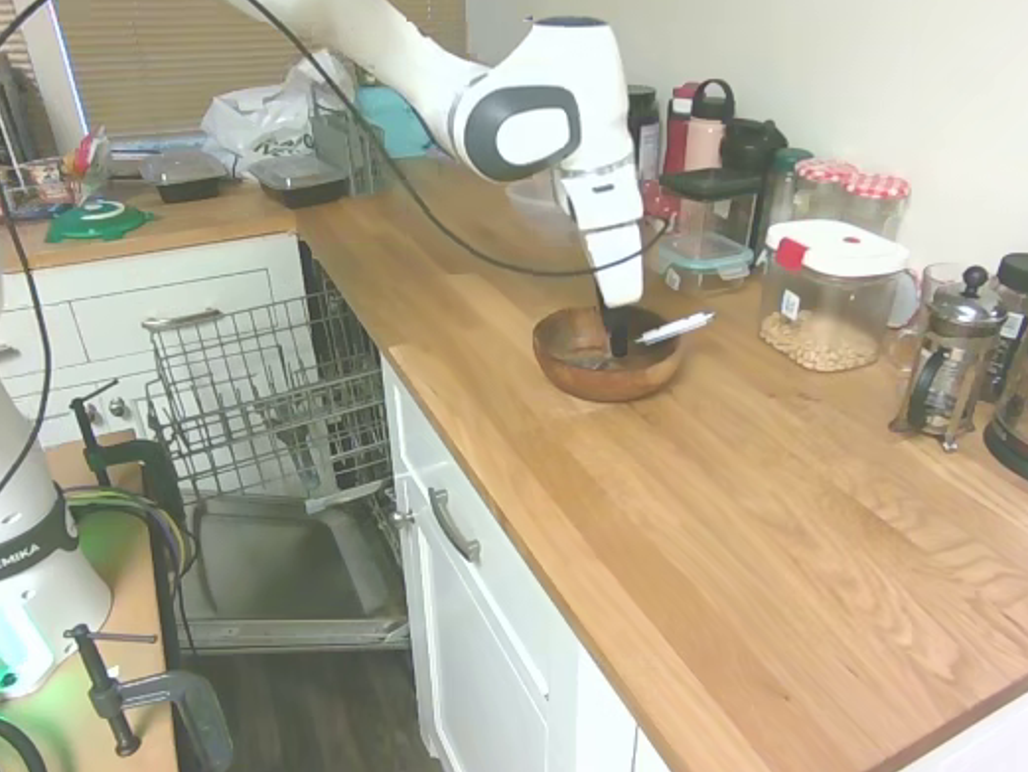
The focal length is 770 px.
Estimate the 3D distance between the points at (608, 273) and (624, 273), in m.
0.01
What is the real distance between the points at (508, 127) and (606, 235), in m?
0.14
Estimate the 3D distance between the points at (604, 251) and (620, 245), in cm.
1.6
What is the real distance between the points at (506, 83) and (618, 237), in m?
0.17
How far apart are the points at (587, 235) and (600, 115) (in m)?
0.11
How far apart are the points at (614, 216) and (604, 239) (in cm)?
2.4
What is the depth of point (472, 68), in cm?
75.4
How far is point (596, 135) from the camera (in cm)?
72.4
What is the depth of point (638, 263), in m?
0.73
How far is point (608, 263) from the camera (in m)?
0.73
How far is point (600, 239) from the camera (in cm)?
72.7
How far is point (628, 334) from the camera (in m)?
0.83
